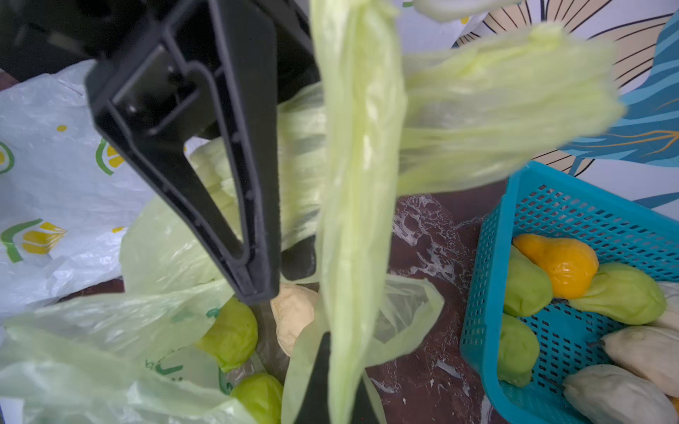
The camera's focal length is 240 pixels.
range to the spot at pixel [609, 374] (meters): 0.277
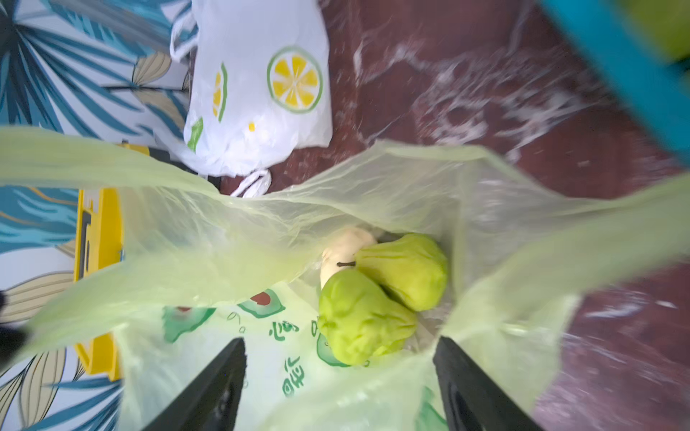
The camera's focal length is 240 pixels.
range to the spot at pixel [616, 35] (meters): 0.124
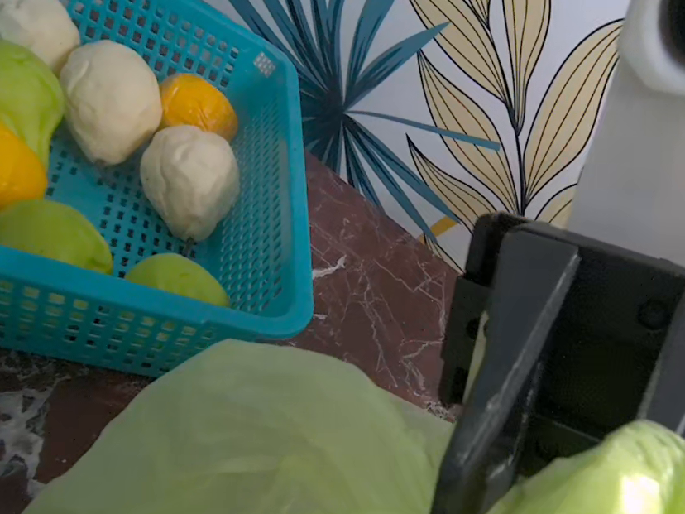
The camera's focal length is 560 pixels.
range to the spot at pixel [653, 56] (meters): 0.122
